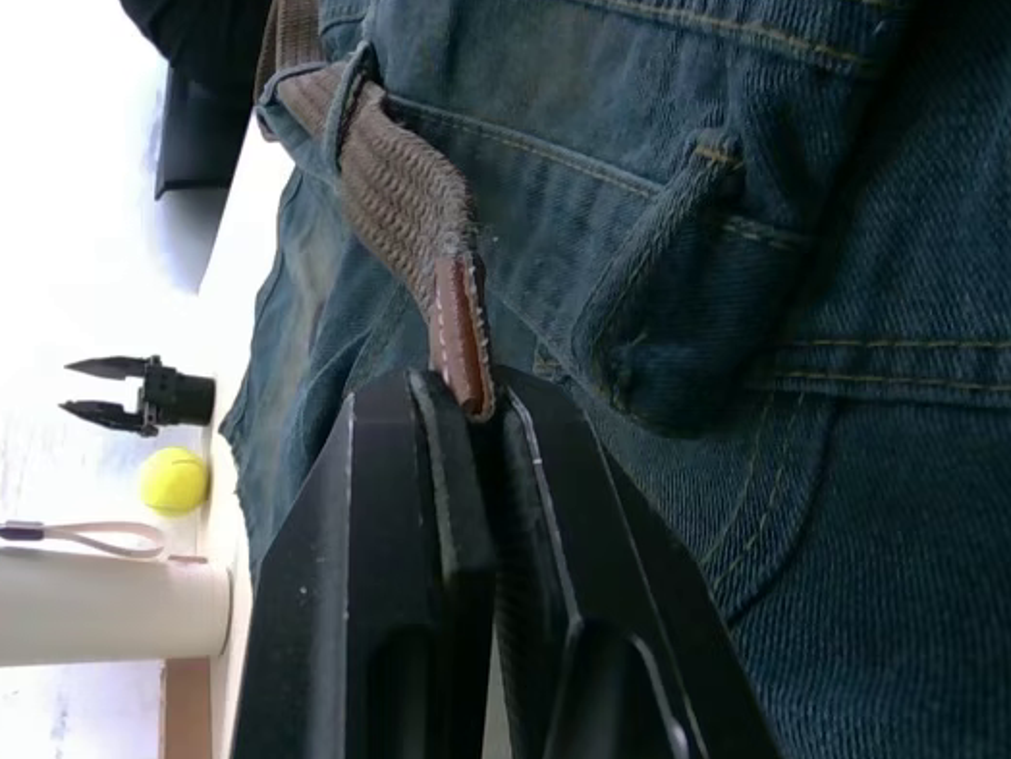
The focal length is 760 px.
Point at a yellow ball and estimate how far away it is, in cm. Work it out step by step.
Position in the image: (174, 472)
Edges: (174, 447), (174, 514)
Size in the image = 514 - 447 = 67 px
True size ≈ 6.3 cm
Depth = focal length · true size / size in the image = 760 · 6.3 / 67 = 71.5 cm
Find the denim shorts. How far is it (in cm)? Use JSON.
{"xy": [732, 130], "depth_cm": 11.1}
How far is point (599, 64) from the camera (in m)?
0.148
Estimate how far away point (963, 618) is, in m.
0.093
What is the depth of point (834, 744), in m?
0.103
